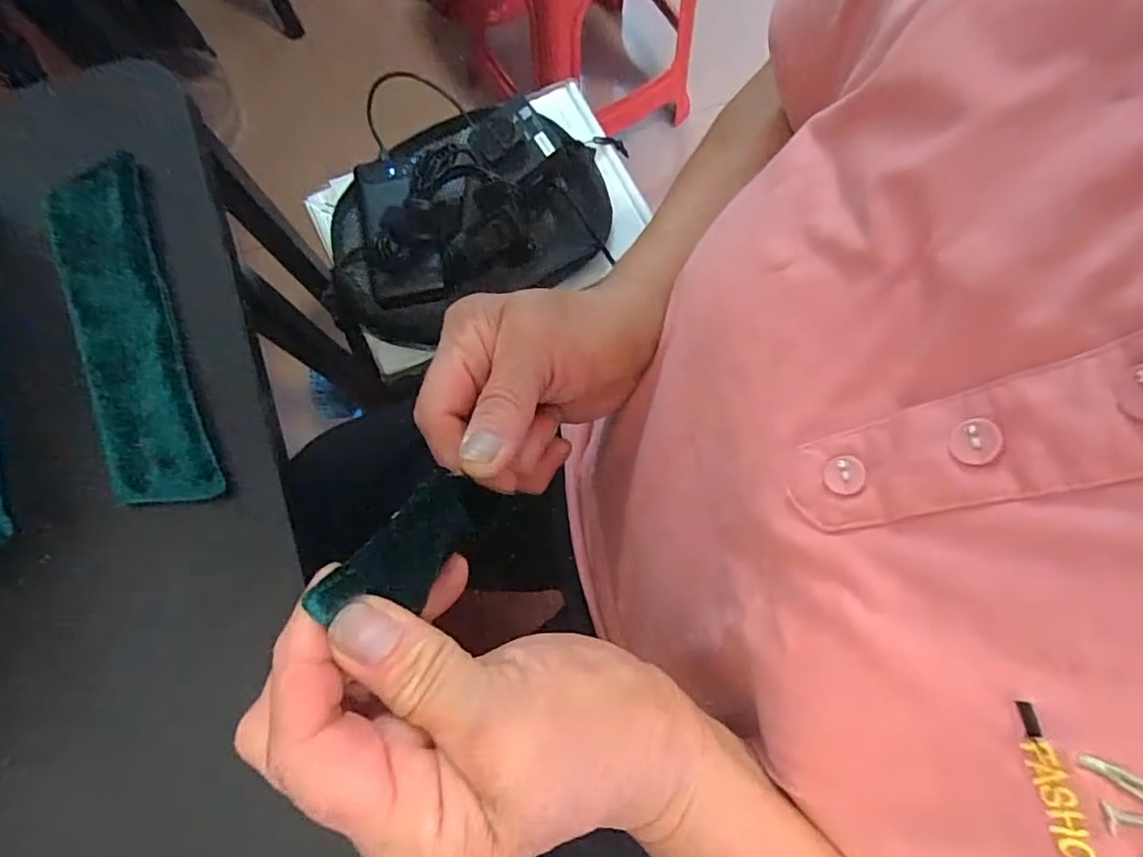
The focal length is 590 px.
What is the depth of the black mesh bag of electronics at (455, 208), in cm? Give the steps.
Edges: (334, 287), (594, 154)
Actual span ≈ 28.3 cm
Span in the image = sqrt((594 - 334)^2 + (287 - 154)^2) = 292 px
Distance = focal length * actual span / span in the image = 590 * 28.3 / 292 = 57.2 cm
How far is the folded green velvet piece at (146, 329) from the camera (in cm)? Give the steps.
Edges: (88, 167), (179, 503)
Actual span ≈ 16.3 cm
Span in the image = sqrt((179 - 88)^2 + (503 - 167)^2) = 348 px
Distance = focal length * actual span / span in the image = 590 * 16.3 / 348 = 27.6 cm
